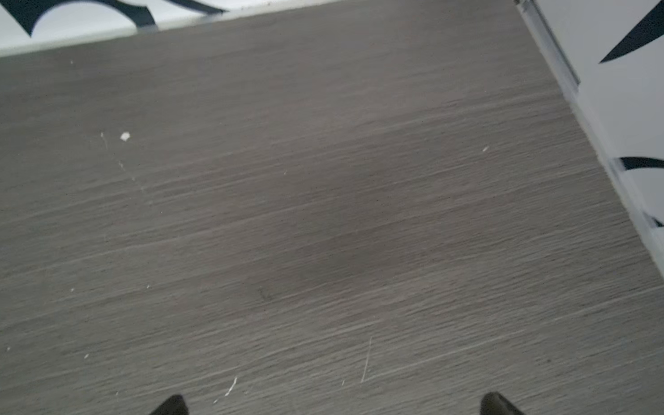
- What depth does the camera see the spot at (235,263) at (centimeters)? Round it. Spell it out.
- twenty-three centimetres
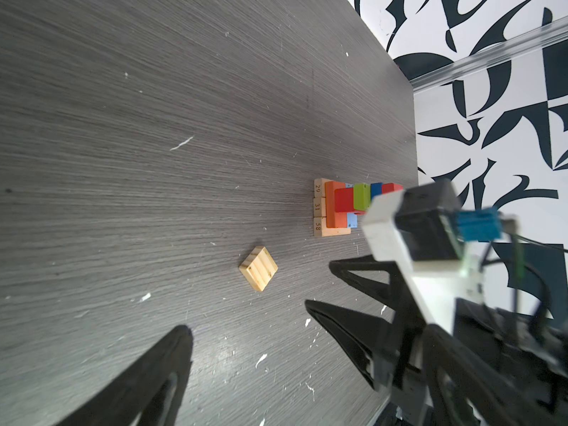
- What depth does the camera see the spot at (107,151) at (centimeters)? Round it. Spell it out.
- seventeen centimetres
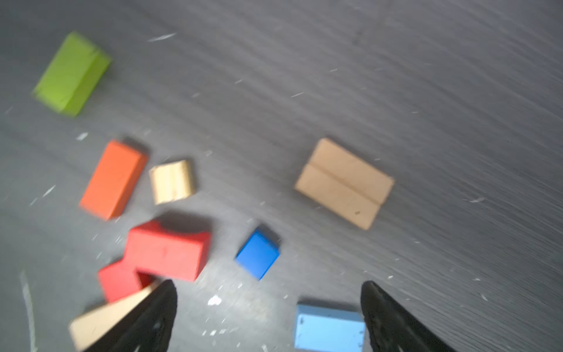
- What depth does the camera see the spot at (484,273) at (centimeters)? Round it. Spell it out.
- nineteen centimetres
